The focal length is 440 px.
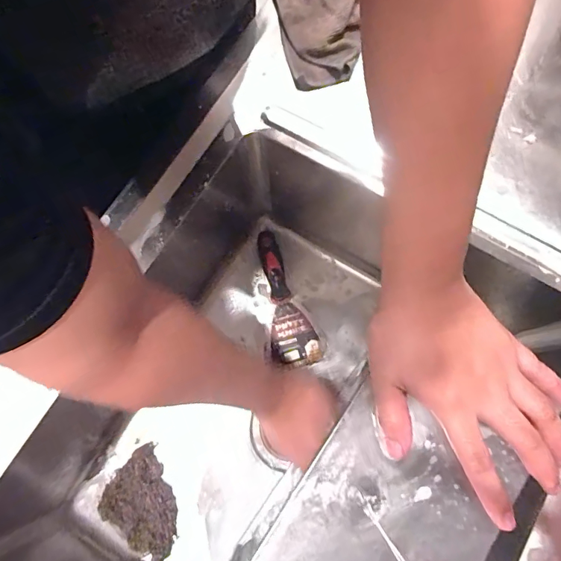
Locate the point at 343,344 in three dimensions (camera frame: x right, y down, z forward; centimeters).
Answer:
(9.0, 9.1, 62.8)

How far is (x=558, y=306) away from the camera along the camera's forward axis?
436 mm

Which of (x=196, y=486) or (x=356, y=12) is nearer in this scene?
(x=356, y=12)

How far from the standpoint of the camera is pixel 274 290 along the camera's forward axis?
0.64 meters

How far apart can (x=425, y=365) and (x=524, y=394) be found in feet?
0.26

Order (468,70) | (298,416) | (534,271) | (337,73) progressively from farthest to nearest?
(298,416)
(337,73)
(534,271)
(468,70)

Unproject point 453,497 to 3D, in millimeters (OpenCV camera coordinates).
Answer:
(131, 164, 332)

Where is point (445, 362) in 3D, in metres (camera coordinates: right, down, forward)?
(0.121, 0.060, 0.322)

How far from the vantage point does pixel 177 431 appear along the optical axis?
61.4 cm

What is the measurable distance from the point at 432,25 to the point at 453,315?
18.8 centimetres

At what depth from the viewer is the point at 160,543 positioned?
1.786ft

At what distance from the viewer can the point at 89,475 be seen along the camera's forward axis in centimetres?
57.5

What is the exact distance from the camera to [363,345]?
630 millimetres

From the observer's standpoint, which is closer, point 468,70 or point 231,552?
point 468,70

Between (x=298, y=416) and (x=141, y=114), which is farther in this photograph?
(x=298, y=416)

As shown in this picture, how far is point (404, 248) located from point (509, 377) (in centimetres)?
12.8

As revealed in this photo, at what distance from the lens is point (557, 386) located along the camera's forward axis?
0.34 meters

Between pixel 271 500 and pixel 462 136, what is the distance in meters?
0.50

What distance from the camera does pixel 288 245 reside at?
26.33 inches

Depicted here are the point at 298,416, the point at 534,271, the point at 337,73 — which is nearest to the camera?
the point at 534,271

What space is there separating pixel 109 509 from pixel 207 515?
0.410 feet

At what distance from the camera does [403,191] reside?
302 mm

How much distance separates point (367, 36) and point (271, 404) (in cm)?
36.8
